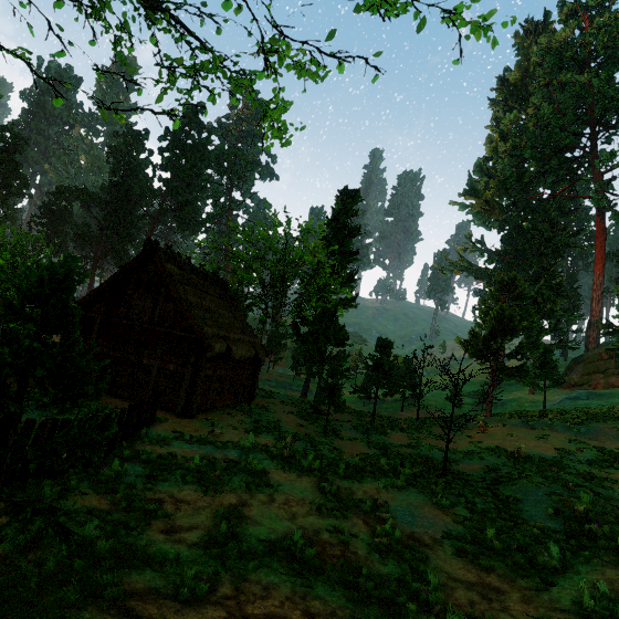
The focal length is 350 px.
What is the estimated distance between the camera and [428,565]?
770cm

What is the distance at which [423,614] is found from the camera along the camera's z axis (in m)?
5.79

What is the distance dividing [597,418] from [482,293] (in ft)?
176

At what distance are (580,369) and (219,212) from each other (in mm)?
58483

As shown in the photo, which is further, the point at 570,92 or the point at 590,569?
the point at 570,92

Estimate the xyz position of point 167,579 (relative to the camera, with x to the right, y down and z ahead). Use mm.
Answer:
(-2080, 3940, 5034)

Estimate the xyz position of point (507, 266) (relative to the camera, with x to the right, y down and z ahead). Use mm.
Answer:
(31833, -6819, 58457)

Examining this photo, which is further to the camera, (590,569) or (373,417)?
(373,417)

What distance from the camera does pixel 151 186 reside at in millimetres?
64856

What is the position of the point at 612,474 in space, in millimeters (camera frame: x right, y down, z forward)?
(12432, 6808, 14989)

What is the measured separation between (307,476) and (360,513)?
2.43 meters

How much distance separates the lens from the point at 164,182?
6125 cm

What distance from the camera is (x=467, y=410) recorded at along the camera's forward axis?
42469 mm

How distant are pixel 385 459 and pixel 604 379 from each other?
152 feet

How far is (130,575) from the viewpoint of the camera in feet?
15.9

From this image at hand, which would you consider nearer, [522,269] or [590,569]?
[590,569]

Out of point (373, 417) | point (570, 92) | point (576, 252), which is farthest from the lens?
point (576, 252)

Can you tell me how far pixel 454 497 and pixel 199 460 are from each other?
327 inches

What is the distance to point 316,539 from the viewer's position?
7742 mm

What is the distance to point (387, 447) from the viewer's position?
1686 cm

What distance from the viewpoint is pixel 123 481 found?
8453 millimetres

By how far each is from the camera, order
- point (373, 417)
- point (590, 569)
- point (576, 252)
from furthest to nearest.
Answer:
point (576, 252)
point (373, 417)
point (590, 569)

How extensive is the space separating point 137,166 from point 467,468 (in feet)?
230
